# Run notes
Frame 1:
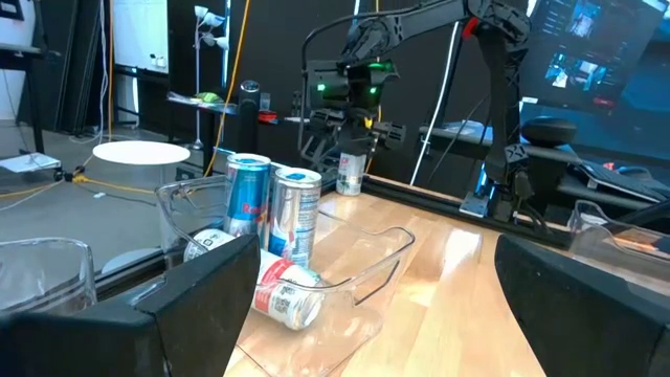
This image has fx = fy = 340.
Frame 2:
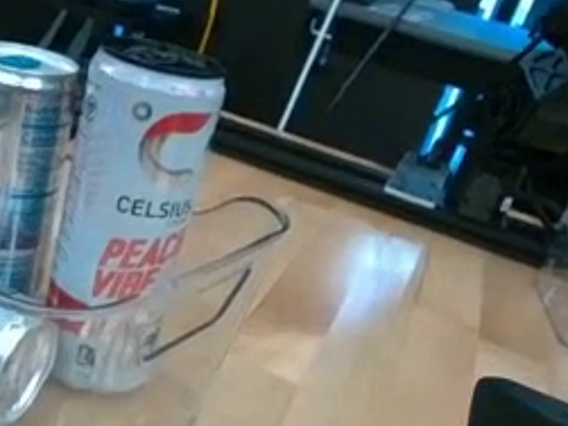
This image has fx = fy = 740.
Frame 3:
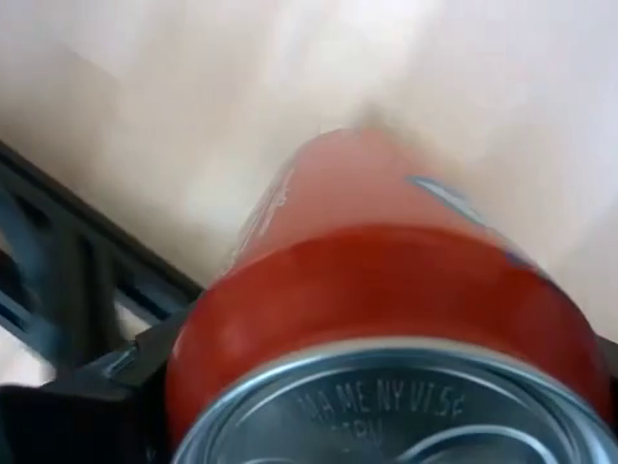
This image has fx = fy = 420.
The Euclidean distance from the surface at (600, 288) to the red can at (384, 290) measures 6.0 inches.
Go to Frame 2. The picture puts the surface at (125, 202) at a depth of 11.6 inches.
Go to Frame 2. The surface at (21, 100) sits 12.6 inches from the camera.
